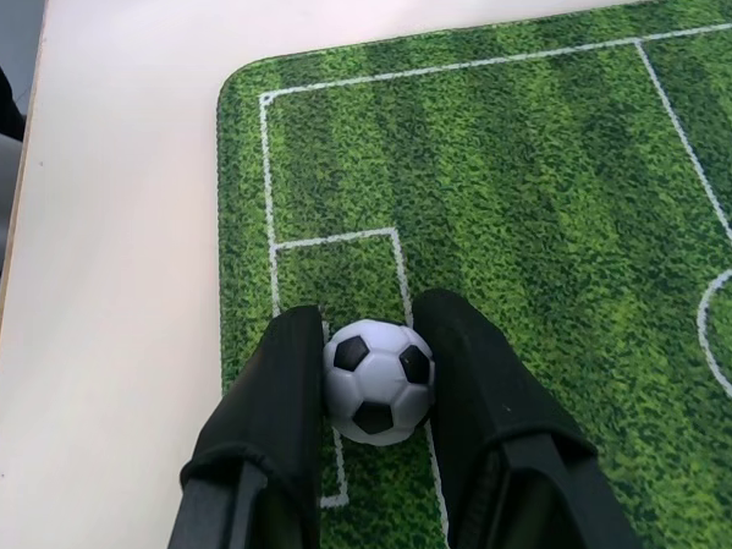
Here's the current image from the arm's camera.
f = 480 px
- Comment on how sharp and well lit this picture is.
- The picture is evenly lit and mostly clear, with a slightly soft look.
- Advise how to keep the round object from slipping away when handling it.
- Grip it gently from opposite sides.
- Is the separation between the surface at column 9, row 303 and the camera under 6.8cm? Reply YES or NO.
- NO
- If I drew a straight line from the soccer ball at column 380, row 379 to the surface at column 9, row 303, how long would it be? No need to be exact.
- ~9cm
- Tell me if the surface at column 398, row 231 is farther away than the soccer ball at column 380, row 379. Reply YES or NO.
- YES
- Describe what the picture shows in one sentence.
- Two black gripper fingers hold a small black and white soccer ball over a mat printed like a soccer field, which lies on a pale tabletop.
